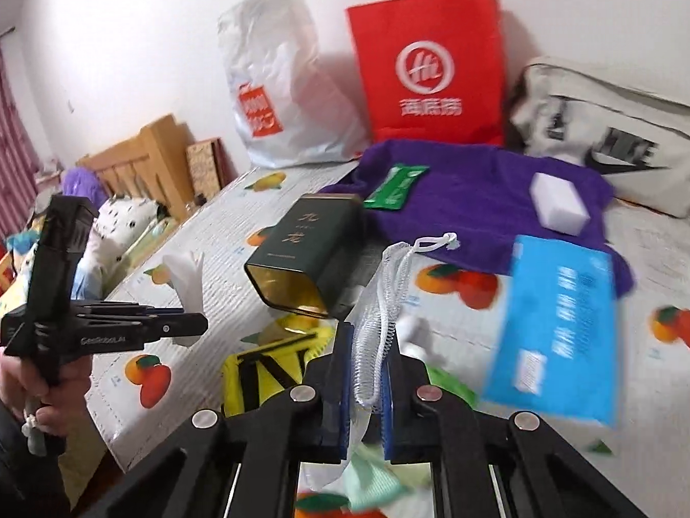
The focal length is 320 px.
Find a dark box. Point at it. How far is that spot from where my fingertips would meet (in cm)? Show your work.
Where the fingertips would meet: pixel (368, 337), depth ≈ 12.9 cm
Dark box: pixel (301, 269), depth ≈ 25.9 cm
Ahead = object depth − fingertip depth = 25.9 − 12.9 = 13.0 cm
Right of the fingertips ≈ -5.5 cm
Down from the fingertips ≈ -2.1 cm
Straight-line distance = √(ahead² + right² + down²) = √(13.0² + (-5.5)² + (-2.1)²) = 14.3 cm
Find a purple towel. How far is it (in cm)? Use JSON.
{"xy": [474, 192], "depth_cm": 39.6}
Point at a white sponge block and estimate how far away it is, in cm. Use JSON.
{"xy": [559, 206], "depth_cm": 29.7}
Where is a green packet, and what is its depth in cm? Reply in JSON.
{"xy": [389, 197], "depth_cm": 41.9}
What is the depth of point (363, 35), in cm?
41.6
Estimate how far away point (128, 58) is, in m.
0.752
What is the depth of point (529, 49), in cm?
41.5
